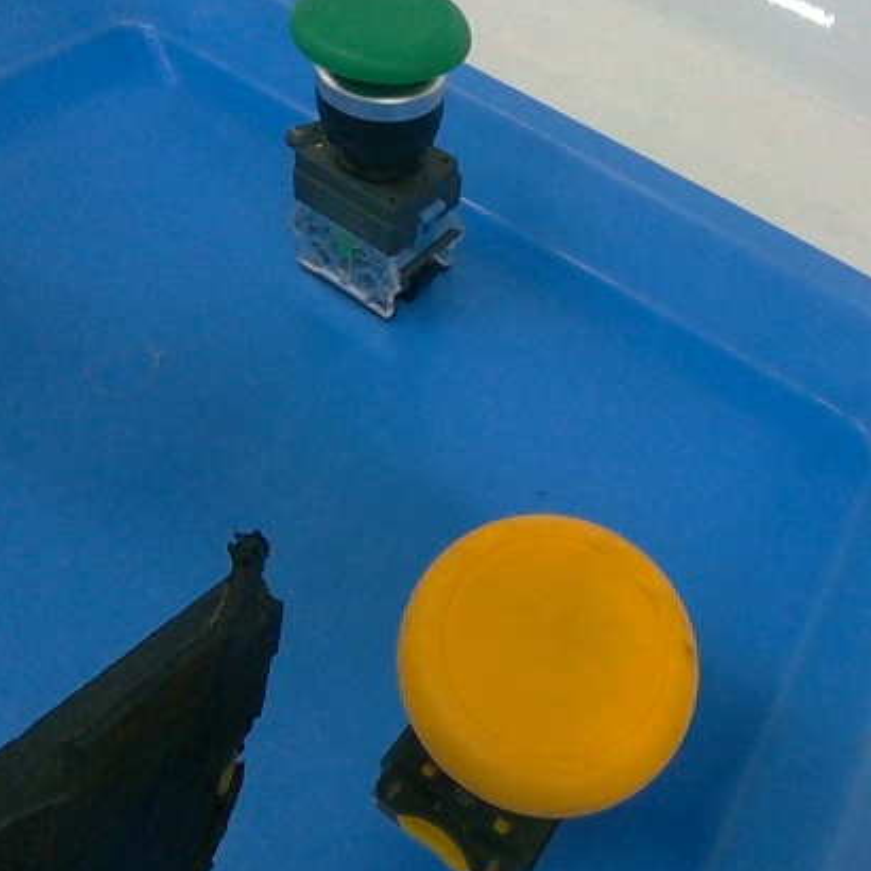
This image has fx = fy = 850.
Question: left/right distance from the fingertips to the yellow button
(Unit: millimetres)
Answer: Roughly 9 mm left for the yellow button.

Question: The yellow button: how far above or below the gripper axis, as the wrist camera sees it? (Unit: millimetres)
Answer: About 8 mm down.

